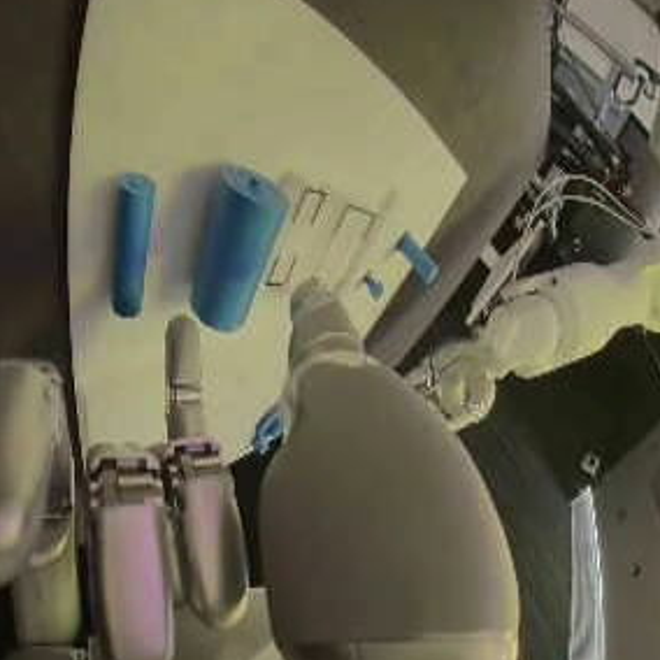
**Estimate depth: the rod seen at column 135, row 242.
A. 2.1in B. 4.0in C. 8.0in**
B. 4.0in

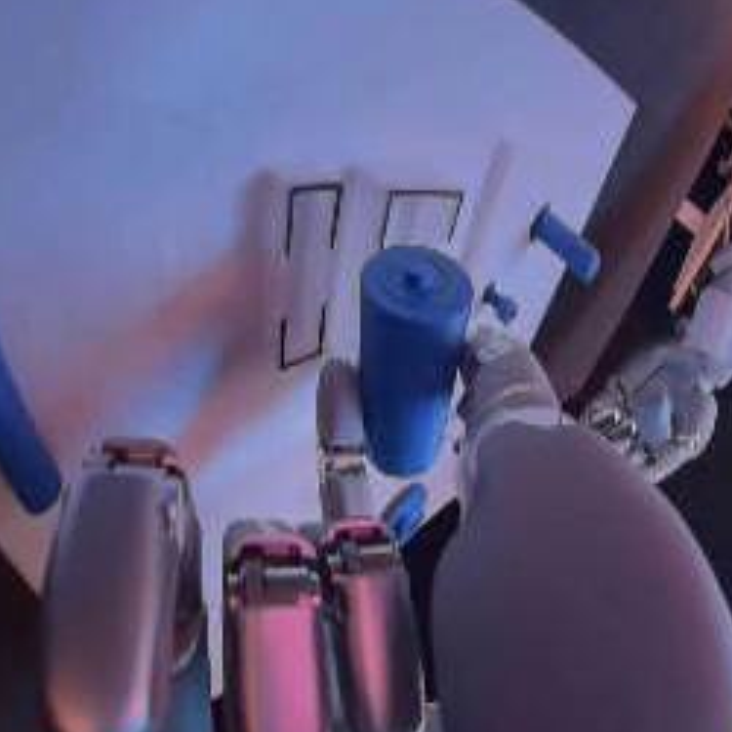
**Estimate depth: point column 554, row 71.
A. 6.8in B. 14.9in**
A. 6.8in

